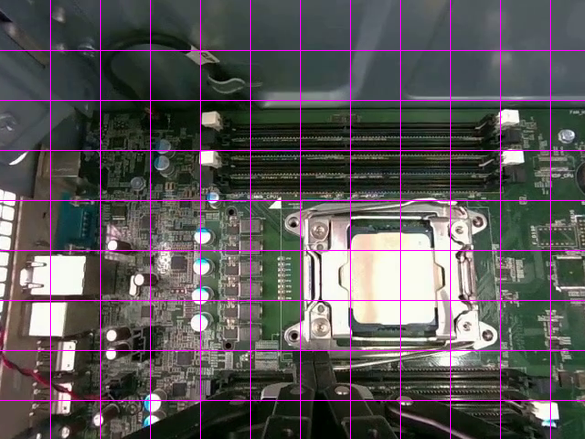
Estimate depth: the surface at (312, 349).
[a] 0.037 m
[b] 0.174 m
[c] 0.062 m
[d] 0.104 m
b
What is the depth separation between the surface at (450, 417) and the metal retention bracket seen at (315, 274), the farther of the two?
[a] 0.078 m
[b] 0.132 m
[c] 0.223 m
a
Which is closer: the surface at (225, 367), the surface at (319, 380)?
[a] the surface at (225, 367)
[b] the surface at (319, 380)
b
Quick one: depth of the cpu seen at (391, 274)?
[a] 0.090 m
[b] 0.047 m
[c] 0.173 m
c
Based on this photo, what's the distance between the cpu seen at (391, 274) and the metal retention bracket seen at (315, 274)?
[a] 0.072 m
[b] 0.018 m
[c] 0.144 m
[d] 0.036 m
d
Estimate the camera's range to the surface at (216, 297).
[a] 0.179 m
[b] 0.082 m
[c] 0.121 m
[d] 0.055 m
a
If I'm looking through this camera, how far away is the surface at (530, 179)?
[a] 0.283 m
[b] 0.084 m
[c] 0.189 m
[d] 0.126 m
c
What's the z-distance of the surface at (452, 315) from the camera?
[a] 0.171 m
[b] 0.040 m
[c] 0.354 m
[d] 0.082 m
a
